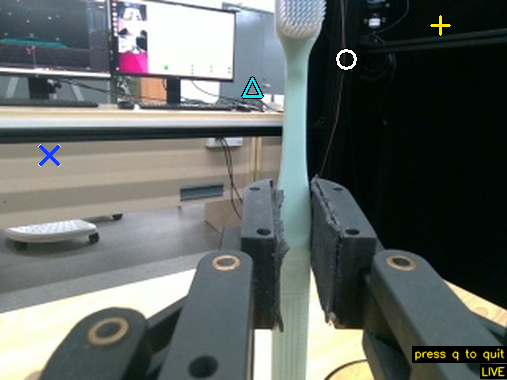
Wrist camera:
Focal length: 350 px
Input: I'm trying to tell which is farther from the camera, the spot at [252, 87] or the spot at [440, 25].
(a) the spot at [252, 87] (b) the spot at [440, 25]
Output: (a)
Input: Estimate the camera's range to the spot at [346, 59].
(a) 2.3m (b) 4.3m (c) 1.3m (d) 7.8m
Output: (c)
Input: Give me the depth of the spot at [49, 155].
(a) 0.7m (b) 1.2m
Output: (b)
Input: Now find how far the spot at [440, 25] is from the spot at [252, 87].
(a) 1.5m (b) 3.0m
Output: (a)
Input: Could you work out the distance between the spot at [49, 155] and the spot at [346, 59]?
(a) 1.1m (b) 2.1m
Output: (a)
